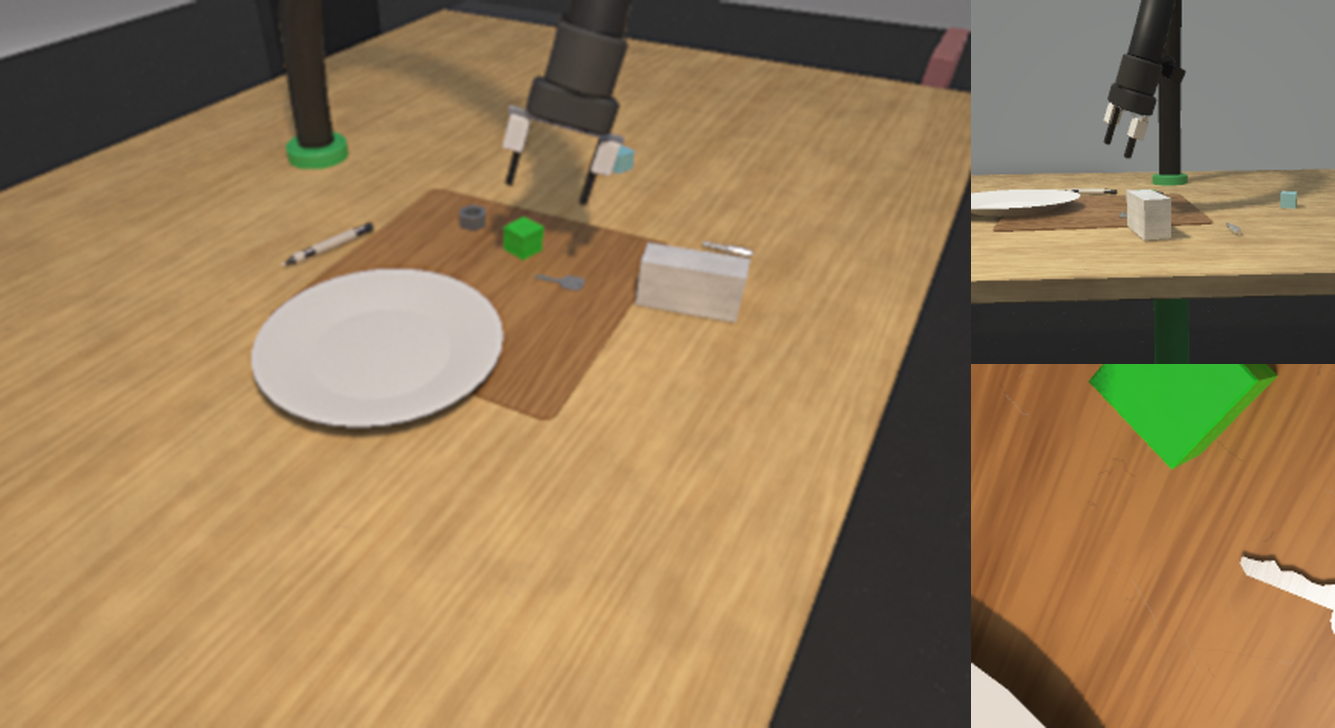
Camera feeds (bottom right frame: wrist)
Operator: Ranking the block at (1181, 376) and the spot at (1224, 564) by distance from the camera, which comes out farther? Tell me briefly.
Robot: the spot at (1224, 564)
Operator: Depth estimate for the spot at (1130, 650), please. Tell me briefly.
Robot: The camera is 255 mm from the spot at (1130, 650).
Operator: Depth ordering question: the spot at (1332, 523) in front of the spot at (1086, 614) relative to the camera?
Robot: Yes
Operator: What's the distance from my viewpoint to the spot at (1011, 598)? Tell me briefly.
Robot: The spot at (1011, 598) sits about 264 mm away.
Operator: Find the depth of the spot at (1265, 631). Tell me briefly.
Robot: Roughly 238 mm from the viewpoint.
